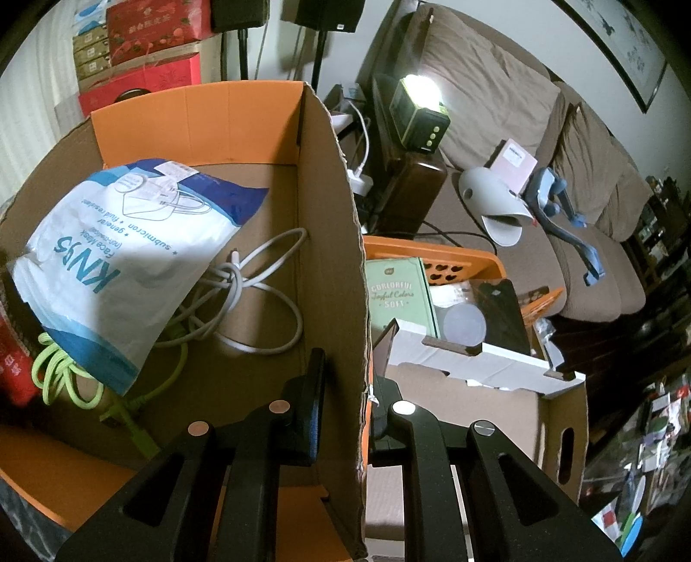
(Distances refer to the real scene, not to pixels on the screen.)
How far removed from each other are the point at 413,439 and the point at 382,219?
15.60 inches

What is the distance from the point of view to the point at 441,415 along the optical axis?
0.690 feet

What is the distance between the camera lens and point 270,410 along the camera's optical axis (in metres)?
0.075

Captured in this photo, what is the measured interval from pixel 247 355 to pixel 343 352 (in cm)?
8.4

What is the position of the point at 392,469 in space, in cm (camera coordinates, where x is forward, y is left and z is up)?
(17.9, -4.4, -15.0)

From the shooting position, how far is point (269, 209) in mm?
215

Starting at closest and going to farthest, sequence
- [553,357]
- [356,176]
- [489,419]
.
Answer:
[489,419] → [356,176] → [553,357]

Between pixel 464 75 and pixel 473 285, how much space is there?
0.621 meters

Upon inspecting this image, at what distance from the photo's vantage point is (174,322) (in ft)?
0.479

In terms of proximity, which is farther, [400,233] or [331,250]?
[400,233]

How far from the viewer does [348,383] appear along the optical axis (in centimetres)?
8.5

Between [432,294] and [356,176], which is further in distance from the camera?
[356,176]

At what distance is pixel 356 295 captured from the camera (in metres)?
0.090

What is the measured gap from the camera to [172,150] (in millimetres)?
207

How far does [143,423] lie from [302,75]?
1090 millimetres

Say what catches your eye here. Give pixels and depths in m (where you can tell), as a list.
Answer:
- brown sofa (497, 100): 0.533 m
- orange basket (436, 260): 0.326 m
- coiled white cable (259, 303)

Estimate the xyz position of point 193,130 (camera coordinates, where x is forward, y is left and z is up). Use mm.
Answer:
(196, 140, 151)

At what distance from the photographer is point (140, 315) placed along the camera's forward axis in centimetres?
11.3
